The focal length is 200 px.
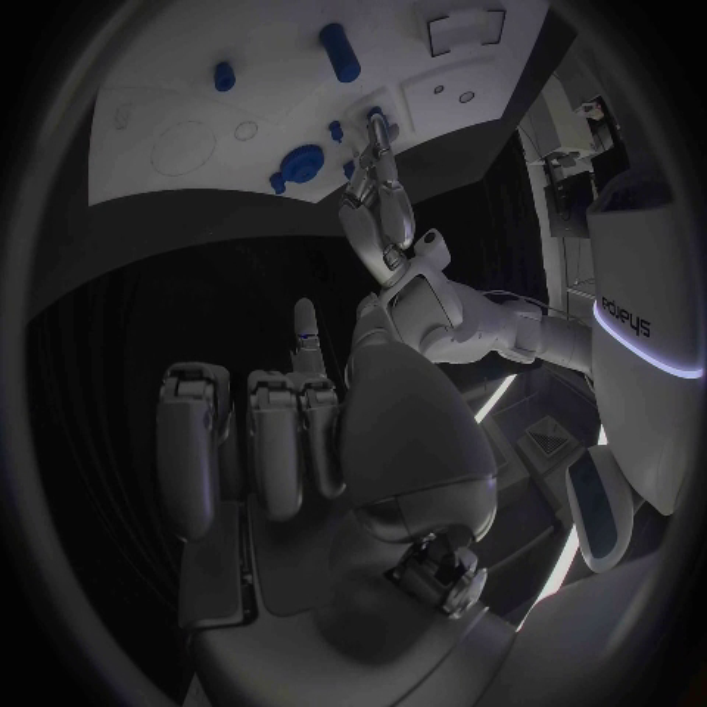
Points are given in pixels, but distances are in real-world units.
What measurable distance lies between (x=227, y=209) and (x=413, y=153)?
1.115ft

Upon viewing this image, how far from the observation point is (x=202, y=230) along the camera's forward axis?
24.7 centimetres

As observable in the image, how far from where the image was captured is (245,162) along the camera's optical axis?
0.169m

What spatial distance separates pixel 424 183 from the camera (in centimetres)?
47.5

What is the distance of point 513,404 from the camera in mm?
2032

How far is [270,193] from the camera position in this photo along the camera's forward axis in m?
0.262

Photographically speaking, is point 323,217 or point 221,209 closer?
point 221,209

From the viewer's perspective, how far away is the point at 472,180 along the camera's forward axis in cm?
51.4

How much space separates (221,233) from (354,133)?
266 millimetres

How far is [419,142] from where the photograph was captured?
0.825 ft

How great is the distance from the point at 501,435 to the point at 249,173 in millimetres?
2757

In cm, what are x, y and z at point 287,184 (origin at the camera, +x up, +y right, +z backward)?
(21.5, -9.7, -26.3)

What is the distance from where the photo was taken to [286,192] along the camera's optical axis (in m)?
0.281

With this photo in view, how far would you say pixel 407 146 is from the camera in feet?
0.853

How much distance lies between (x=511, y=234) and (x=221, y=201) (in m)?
1.610

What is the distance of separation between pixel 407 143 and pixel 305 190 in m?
0.189

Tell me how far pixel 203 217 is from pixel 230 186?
0.068 meters

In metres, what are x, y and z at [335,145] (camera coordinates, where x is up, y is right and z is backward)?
(0.227, -0.019, -0.212)

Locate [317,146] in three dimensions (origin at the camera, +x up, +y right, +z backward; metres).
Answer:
(0.215, -0.041, -0.201)
